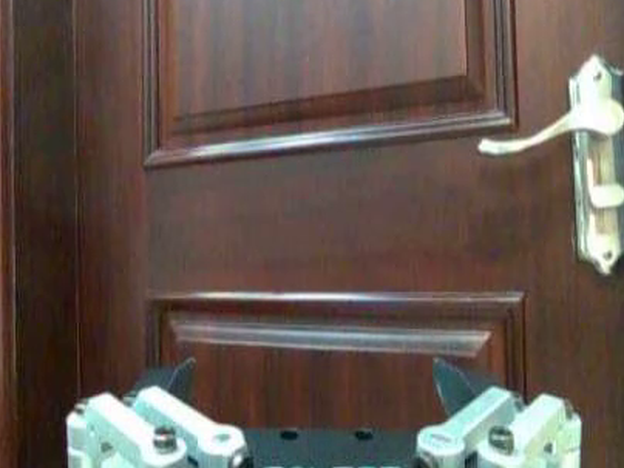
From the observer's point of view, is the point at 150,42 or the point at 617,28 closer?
the point at 617,28

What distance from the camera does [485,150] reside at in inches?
18.44

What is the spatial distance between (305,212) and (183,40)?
0.774ft

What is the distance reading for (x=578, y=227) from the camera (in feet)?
1.56

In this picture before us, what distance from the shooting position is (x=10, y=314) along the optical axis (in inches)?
23.40

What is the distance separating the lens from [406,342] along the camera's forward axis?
1.767ft

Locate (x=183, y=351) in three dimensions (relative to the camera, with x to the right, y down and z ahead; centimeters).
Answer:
(-16.1, 11.0, 62.9)

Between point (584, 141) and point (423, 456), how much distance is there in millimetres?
418

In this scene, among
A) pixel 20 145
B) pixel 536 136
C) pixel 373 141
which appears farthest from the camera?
pixel 20 145

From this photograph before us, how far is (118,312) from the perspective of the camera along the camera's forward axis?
664 mm

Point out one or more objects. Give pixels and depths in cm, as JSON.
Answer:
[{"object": "silver handle", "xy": [586, 161], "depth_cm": 46.8}, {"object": "dark wooden door", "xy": [331, 14], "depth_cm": 56.5}]

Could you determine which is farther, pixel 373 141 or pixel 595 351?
pixel 373 141

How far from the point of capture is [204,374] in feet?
2.03

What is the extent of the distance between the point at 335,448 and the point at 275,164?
1.528 feet

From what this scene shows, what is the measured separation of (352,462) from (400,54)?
1.495 ft

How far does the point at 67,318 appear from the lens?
0.67 metres

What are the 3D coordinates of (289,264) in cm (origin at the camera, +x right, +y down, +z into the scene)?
(-2.6, 2.6, 58.3)

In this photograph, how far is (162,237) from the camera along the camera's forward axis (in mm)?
642
